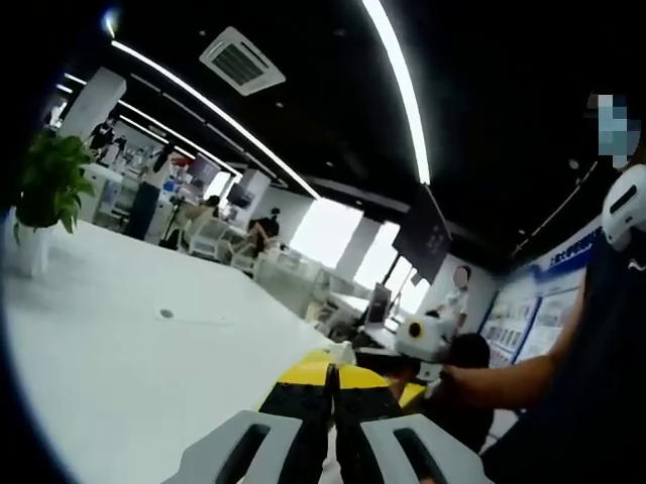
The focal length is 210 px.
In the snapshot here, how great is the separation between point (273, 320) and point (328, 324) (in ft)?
5.198

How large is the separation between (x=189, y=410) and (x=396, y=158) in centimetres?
347.9

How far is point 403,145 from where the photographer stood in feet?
8.329

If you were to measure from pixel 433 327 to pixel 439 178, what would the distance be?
10.061ft

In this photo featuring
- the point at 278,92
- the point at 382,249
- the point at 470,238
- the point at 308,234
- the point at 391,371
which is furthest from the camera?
the point at 308,234

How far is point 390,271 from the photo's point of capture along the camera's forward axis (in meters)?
1.143

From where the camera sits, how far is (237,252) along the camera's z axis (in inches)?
111.30

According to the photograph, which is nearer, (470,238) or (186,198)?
(186,198)

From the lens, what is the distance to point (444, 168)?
2405 mm

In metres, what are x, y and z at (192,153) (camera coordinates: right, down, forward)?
(-4.371, -3.371, 4.891)

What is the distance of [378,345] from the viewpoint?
908 mm

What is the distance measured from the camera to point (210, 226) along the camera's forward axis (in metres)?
2.385

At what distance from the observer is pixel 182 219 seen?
258.0cm

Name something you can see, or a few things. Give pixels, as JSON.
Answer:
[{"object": "potted plant", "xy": [46, 197]}, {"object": "white table", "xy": [121, 373]}]

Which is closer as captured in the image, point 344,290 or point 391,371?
point 391,371

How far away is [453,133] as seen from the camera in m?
1.744

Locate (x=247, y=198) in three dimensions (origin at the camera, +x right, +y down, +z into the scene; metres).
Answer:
(-1.561, -1.174, 3.541)

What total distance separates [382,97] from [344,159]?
5.965 ft
